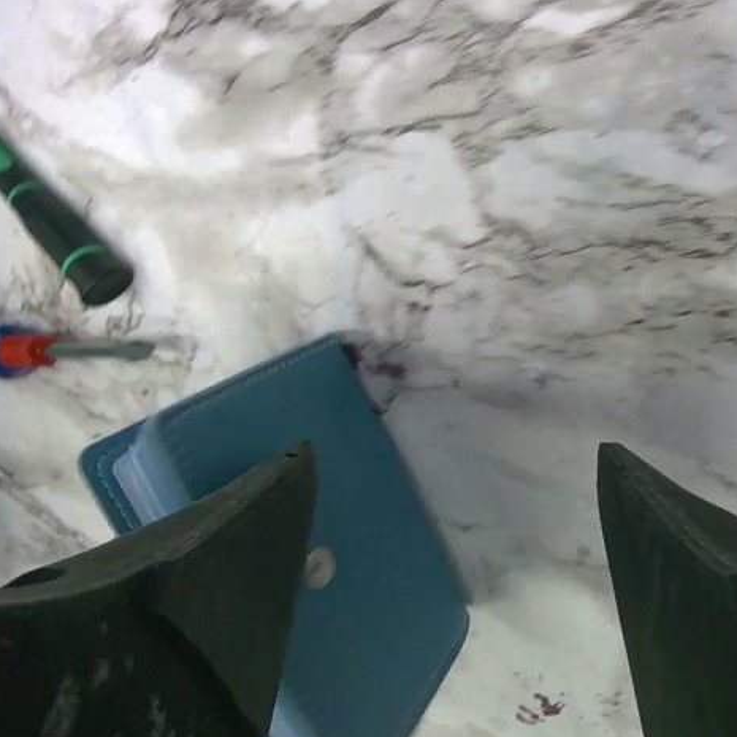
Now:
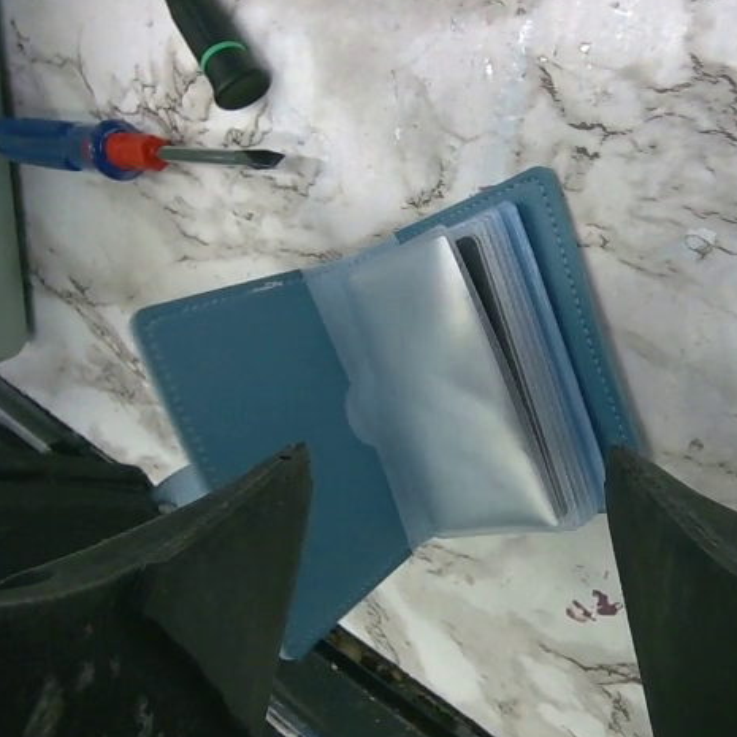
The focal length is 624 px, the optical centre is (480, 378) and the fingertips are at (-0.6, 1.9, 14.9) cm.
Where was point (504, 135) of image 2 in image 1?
[345, 298]
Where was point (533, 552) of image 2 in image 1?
[471, 665]
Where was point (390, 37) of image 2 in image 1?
[227, 224]
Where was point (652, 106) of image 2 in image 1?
[463, 261]
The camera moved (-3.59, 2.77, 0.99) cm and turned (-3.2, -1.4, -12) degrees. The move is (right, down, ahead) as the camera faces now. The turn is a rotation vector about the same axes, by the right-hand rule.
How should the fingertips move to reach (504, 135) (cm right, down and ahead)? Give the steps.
In image 1: (345, 298)
Lens distortion: small
Corrected for the turn = (345, 298) rotated by (3.2, 1.4, 12) degrees = (383, 238)
Shift in x = 383 - 504 = -121 px
Pixels from centre = 383 - 480 = -97 px
Depth = (focal length · move right - pixels from centre · move ahead) / shift = (624 · (-3.59) - (-97) · 0.99) / (-121) = (-2240.16 - (-96.03)) / (-121) = -2144.13 / (-121) = 17.7 cm
Right of the camera = (x - centre x) · depth / focal length = (504 - 480) · 17.7 / 624 = 0.7 cm
Down from the camera = (y - centre y) · depth / focal length = (135 - 378) · 17.7 / 624 = -6.9 cm
From the fingertips = (right, down, depth) - fingertips = (0.7, -6.9, 17.7) - (-0.6, 1.9, 14.9) = (1.3, -8.8, 2.8) cm
Would the fingertips close on that exact spot? no
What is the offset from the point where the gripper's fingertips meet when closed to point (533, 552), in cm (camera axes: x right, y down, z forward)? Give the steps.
In image 1: (471, 665)
Lens distortion: small
Corrected for the turn = (471, 665) rotated by (3.2, 1.4, 12) degrees = (432, 617)
Shift in x = 432 - 533 = -101 px
Pixels from centre = 432 - 480 = -48 px
Depth = (focal length · move right - pixels from centre · move ahead) / shift = (624 · (-3.59) - (-48) · 0.99) / (-101) = (-2240.16 - (-47.52)) / (-101) = -2192.64 / (-101) = 21.7 cm
Right of the camera = (x - centre x) · depth / focal length = (533 - 480) · 21.7 / 624 = 1.8 cm
Down from the camera = (y - centre y) · depth / focal length = (552 - 378) · 21.7 / 624 = 6.1 cm
From the fingertips = (right, down, depth) - fingertips = (1.8, 6.1, 21.7) - (-0.6, 1.9, 14.9) = (2.4, 4.2, 6.8) cm
Would the fingertips close on that exact spot? no
